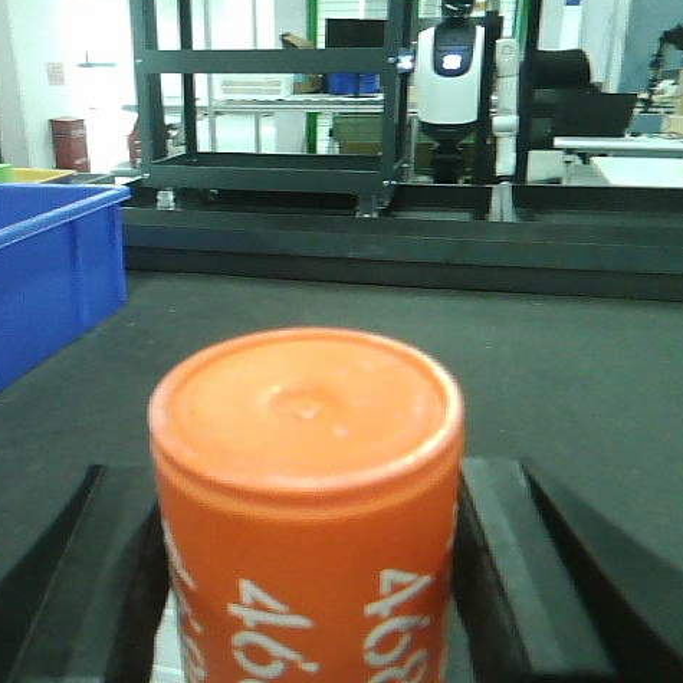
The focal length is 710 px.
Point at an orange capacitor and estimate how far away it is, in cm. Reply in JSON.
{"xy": [311, 496], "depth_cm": 8.3}
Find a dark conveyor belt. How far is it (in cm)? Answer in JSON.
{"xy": [591, 383], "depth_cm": 77.6}
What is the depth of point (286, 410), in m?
0.098
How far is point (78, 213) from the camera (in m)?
0.858
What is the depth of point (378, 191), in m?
1.747
